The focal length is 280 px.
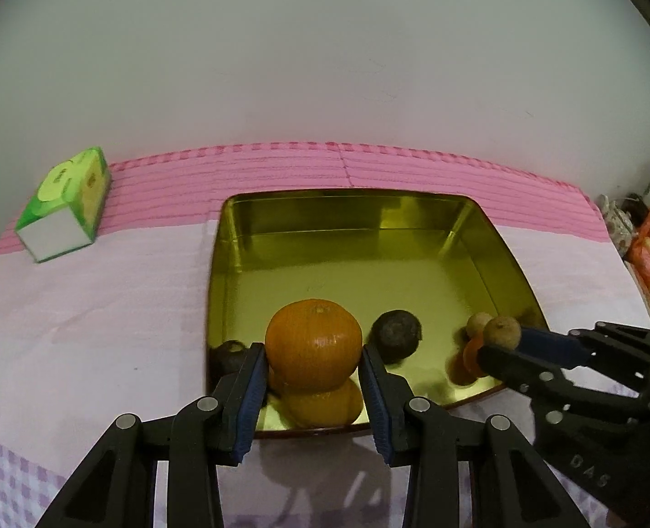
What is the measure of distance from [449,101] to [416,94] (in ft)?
0.187

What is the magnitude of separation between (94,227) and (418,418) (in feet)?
1.128

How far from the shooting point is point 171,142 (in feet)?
1.095

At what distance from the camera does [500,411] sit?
16.7 centimetres

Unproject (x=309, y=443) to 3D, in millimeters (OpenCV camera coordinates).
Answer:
(-9, 112, 150)

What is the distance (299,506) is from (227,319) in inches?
5.61

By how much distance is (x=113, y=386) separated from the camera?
0.489 feet

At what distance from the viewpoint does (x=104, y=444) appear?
0.046 meters

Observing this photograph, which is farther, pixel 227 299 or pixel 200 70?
pixel 200 70

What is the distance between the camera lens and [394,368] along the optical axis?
18.7cm

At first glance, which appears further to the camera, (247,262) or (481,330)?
(247,262)

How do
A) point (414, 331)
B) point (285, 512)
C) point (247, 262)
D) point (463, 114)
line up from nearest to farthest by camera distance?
point (285, 512) → point (414, 331) → point (247, 262) → point (463, 114)

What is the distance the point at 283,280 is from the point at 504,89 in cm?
44.7

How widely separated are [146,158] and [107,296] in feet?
0.794

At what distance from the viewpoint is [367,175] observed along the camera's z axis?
1.109ft

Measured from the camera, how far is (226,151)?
1.135ft

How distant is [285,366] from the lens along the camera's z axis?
0.103 meters

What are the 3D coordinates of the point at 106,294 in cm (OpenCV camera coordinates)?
(-19.6, 2.5, 19.6)

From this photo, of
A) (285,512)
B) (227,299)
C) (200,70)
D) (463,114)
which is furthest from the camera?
(463,114)

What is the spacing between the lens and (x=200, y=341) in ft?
0.605

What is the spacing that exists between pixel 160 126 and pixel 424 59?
37.6 cm

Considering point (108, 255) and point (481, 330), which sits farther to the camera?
point (108, 255)

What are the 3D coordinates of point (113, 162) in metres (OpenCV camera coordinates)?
(-0.327, -0.164, 0.326)
